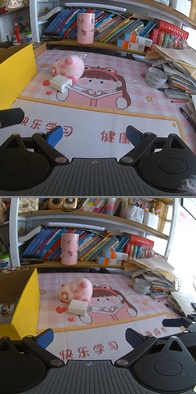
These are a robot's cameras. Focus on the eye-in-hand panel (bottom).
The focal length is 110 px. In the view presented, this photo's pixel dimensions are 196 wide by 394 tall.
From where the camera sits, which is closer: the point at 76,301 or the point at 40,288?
the point at 76,301

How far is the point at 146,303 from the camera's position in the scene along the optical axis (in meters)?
0.432

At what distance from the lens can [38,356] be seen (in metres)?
0.060

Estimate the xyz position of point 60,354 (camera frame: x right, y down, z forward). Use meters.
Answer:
(-0.080, 0.126, 0.207)

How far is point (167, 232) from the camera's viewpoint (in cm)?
59.4

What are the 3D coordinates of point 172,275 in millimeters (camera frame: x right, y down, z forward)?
(423, -120, 532)

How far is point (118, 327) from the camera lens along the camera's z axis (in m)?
0.305

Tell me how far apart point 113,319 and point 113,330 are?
4.1 centimetres

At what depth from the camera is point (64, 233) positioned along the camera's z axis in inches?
18.69

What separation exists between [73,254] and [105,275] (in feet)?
0.661

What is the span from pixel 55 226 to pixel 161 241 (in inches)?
29.01

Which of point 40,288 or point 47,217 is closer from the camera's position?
point 40,288

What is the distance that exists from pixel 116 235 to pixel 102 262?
23.9 centimetres

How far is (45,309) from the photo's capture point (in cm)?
31.6

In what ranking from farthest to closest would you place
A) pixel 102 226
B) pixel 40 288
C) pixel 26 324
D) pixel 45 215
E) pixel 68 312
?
pixel 102 226, pixel 45 215, pixel 40 288, pixel 68 312, pixel 26 324

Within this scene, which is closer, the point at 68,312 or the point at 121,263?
the point at 68,312

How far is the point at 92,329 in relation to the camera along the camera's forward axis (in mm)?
285

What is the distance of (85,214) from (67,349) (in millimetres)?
562

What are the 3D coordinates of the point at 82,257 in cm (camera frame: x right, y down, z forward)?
(-8.4, -22.2, 62.4)

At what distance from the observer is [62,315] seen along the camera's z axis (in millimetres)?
309

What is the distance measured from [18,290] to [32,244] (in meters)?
0.358

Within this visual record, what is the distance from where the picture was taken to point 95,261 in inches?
25.84

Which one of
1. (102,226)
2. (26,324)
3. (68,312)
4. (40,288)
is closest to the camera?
(26,324)
